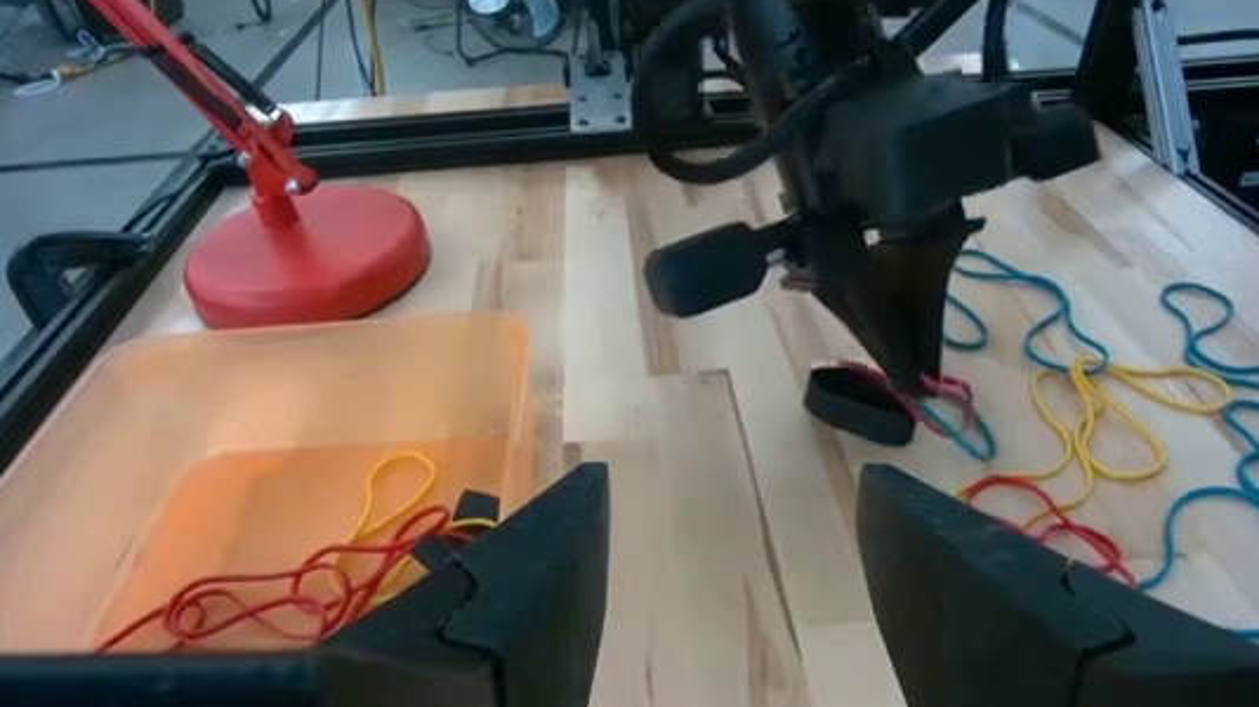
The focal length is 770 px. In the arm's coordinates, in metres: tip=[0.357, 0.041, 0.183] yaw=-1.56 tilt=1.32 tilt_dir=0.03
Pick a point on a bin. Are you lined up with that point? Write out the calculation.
Bin: pixel (144, 474)
Going straight down, the gripper lands: below the picture
Gap right in the picture ≈ -0.256 m
Gap up in the picture ≈ 0.174 m
Picture right, in the arm's axes = (cos(yaw), sin(yaw)) = (cos(-1.56), sin(-1.56)) = (0.011, -1.000)
Picture up, in the arm's axes = (-sin(yaw), cos(yaw)) = (1.000, 0.011)
Move = gap right × picture right + gap up × picture up = -0.256 × (0.011, -1.000) + 0.174 × (1.000, 0.011) = (0.171, 0.258) m
New position = tip + move = (0.357, 0.041) + (0.171, 0.258) = (0.528, 0.299) m
Length of the move = √(0.171² + 0.258²) = 0.310 m
Lined up (within 0.02 m)? 0.310 ≥ 0.02, so no
